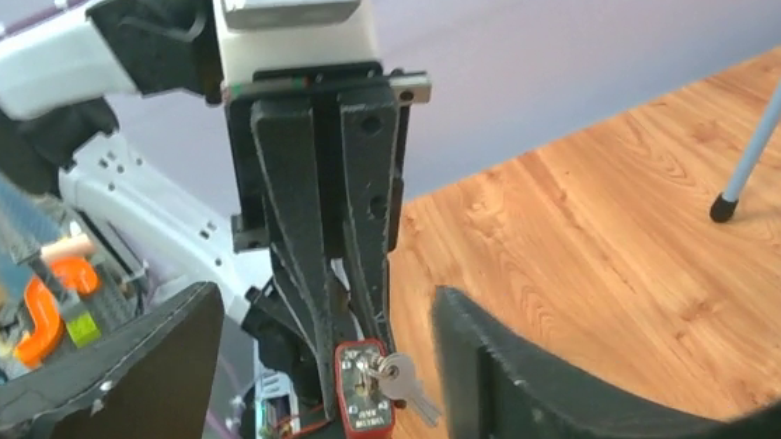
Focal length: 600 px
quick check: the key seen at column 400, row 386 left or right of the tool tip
Right.

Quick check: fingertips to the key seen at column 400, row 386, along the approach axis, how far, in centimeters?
0.9 centimeters.

